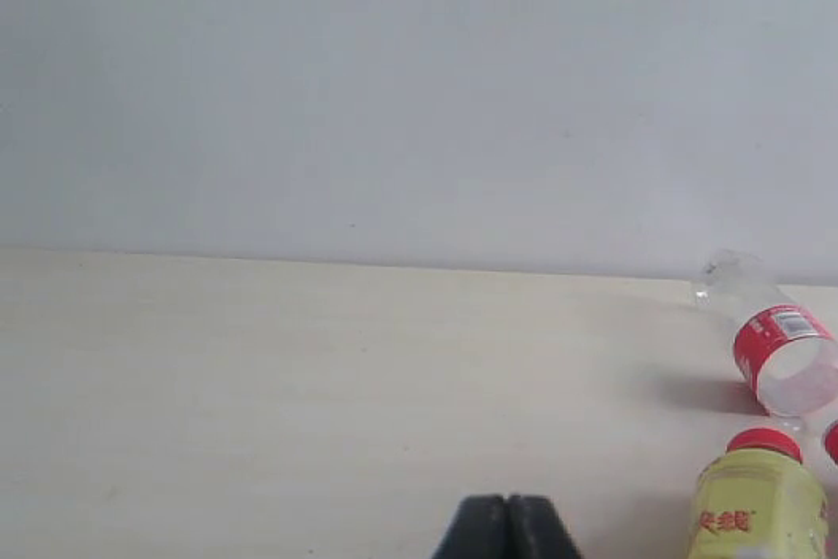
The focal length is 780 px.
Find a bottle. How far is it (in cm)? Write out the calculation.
Location: (799, 372)
Endpoints: (751, 386), (829, 334)
Span in pixels = √((829 − 751)² + (386 − 334)²) = 94 px
Actual span ≈ 5.7 cm
Depth = focal length × actual span / span in pixels = 780 × 5.7 / 94 = 47.3 cm
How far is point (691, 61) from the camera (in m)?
0.629
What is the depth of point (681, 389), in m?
0.550
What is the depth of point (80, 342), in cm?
52.9
